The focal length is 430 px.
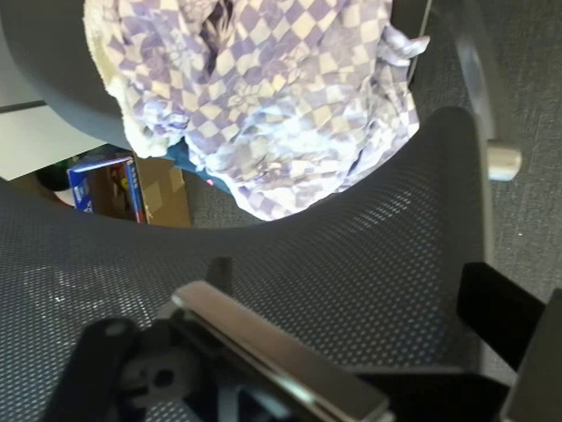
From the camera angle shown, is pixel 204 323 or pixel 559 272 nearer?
pixel 204 323

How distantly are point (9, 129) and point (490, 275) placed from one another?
71.3 cm

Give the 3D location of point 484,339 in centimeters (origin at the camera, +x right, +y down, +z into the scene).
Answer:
(7.0, 4.4, 15.1)

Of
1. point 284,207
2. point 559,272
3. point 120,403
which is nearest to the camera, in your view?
point 120,403

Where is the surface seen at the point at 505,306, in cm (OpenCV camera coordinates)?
(7.0, 3.0, 13.6)

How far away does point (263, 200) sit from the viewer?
1.387 feet

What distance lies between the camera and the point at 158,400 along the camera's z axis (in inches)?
4.34

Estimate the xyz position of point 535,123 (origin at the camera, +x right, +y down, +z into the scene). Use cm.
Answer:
(67.4, -23.3, 116.6)

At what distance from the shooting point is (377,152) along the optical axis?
1.349ft

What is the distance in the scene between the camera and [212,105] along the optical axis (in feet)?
1.30

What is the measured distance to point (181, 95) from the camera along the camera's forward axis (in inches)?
15.76

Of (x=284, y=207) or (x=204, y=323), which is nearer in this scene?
(x=204, y=323)

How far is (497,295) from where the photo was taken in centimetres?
14.0

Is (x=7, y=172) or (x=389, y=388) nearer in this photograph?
(x=389, y=388)

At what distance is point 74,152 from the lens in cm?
79.2

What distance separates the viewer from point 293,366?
0.281ft

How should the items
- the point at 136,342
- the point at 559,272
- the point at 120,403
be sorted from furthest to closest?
the point at 559,272 → the point at 136,342 → the point at 120,403

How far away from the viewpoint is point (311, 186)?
0.42 m

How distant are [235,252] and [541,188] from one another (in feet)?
4.13

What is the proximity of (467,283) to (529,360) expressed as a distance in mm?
71

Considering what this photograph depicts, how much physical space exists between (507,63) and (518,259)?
0.58 meters

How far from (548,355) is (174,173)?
1320 millimetres

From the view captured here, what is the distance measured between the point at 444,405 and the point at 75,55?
1.714ft
